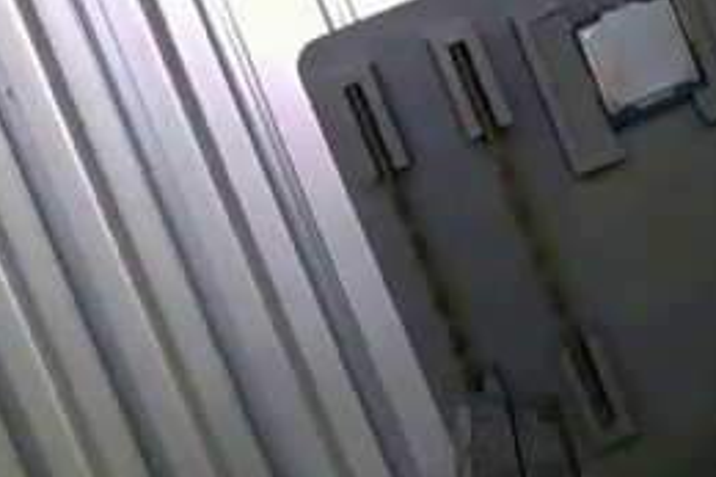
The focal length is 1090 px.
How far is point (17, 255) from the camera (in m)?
0.374
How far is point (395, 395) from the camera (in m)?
0.376
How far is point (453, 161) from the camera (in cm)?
36.5
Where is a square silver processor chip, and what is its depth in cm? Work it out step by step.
Location: (637, 56)
Edges: (619, 6), (658, 104)
Size in pixels = sqrt((658 - 619)**2 + (104 - 6)**2) = 105 px
Real size ~ 3.4 cm
Depth = focal length * real size / size in pixels = 1090 * 3.4 / 105 = 35.3 cm
